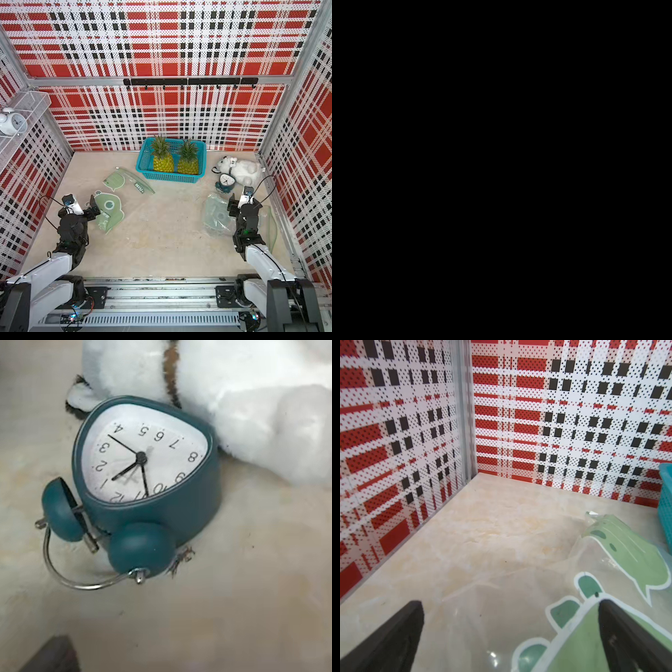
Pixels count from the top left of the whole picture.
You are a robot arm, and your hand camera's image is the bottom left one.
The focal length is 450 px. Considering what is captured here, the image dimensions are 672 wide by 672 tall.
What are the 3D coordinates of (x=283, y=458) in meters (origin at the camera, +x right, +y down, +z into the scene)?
(0.063, -0.024, 0.235)

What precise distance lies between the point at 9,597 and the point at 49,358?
0.732ft

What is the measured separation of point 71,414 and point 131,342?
0.326ft

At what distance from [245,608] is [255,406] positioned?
109mm

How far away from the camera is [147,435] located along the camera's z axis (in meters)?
0.286

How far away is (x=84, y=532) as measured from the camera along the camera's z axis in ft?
0.903

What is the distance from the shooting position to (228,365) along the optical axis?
26.9cm

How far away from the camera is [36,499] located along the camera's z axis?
1.097ft

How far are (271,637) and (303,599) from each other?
2.9 cm

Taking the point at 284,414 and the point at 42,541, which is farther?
the point at 42,541

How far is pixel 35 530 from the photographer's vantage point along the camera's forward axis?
32.0 cm

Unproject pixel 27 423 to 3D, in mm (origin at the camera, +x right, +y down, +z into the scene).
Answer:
(-108, -65, 380)

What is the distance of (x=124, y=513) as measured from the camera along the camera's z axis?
0.852 feet

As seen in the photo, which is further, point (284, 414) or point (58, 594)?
point (58, 594)

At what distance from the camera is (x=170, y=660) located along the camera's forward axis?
0.262 meters

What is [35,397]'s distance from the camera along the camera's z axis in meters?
0.400

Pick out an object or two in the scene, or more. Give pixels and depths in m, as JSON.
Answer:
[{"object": "white plush dog", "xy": [287, 364], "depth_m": 0.254}, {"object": "teal alarm clock", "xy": [141, 461], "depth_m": 0.277}]
